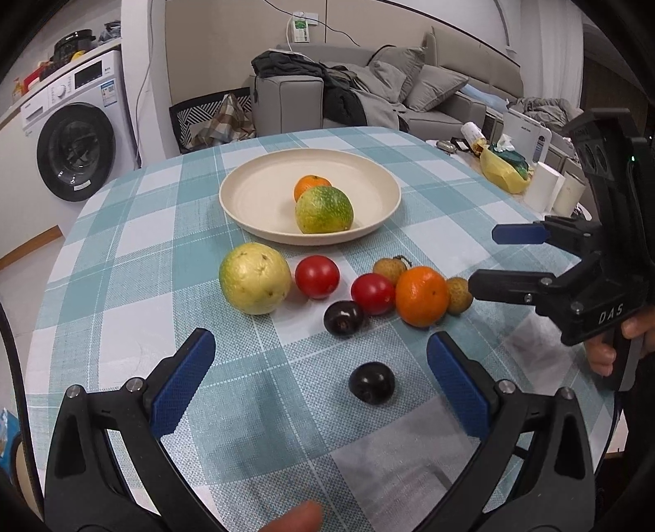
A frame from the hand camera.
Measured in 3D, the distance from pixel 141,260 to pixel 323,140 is 37.3 centimetres.
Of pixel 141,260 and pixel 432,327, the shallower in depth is pixel 432,327.
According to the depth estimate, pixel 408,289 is 15.7 centimetres from the camera.
